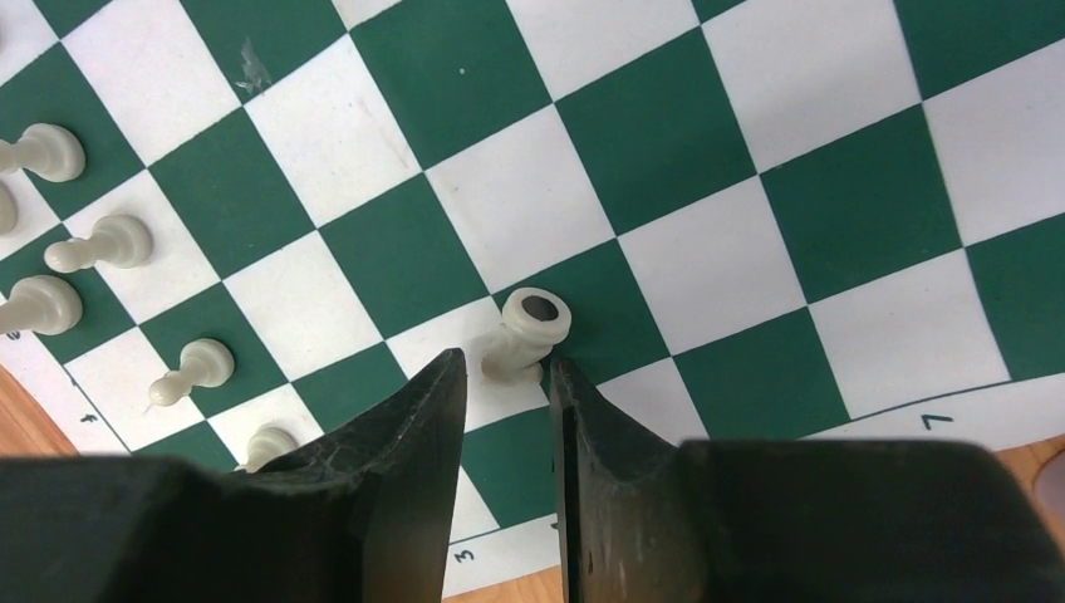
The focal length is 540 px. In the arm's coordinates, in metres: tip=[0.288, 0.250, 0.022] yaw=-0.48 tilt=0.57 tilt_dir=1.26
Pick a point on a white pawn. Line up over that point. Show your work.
White pawn: pixel (45, 151)
Going straight down, the gripper lands at: (505, 363)
Error right in the picture ≈ -0.126 m
Error up in the picture ≈ 0.058 m
Picture right, in the arm's axes = (cos(yaw), sin(yaw)) = (cos(-0.48), sin(-0.48)) = (0.887, -0.462)
Picture up, in the arm's axes = (-sin(yaw), cos(yaw)) = (0.462, 0.887)
Move = error right × picture right + error up × picture up = -0.126 × (0.887, -0.462) + 0.058 × (0.462, 0.887) = (-0.085, 0.110) m
Goal = tip + move = (0.288, 0.250) + (-0.085, 0.110) = (0.203, 0.360) m
Distance to move = √((-0.085)² + 0.110²) = 0.139 m
Lined up to begin with (within 0.02 m)? 0.139 ≥ 0.02, so no
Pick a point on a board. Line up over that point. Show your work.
Board: pixel (760, 170)
Going straight down, the gripper lands at: (505, 363)
Error right in the picture ≈ 0.063 m
Error up in the picture ≈ 0.052 m
Picture right, in the arm's axes = (cos(yaw), sin(yaw)) = (cos(-0.48), sin(-0.48)) = (0.887, -0.462)
Picture up, in the arm's axes = (-sin(yaw), cos(yaw)) = (0.462, 0.887)
Move = error right × picture right + error up × picture up = 0.063 × (0.887, -0.462) + 0.052 × (0.462, 0.887) = (0.080, 0.017) m
Goal = tip + move = (0.288, 0.250) + (0.080, 0.017) = (0.368, 0.267) m
Distance to move = √(0.080² + 0.017²) = 0.082 m
Lined up to begin with (within 0.02 m)? 0.082 ≥ 0.02, so no
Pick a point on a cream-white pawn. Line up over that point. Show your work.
Cream-white pawn: pixel (116, 245)
Going straight down, the gripper lands at: (505, 363)
Error right in the picture ≈ -0.111 m
Error up in the picture ≈ 0.032 m
Picture right, in the arm's axes = (cos(yaw), sin(yaw)) = (cos(-0.48), sin(-0.48)) = (0.887, -0.462)
Picture up, in the arm's axes = (-sin(yaw), cos(yaw)) = (0.462, 0.887)
Move = error right × picture right + error up × picture up = -0.111 × (0.887, -0.462) + 0.032 × (0.462, 0.887) = (-0.084, 0.080) m
Goal = tip + move = (0.288, 0.250) + (-0.084, 0.080) = (0.204, 0.330) m
Distance to move = √((-0.084)² + 0.080²) = 0.116 m
Lined up to begin with (within 0.02 m)? 0.116 ≥ 0.02, so no
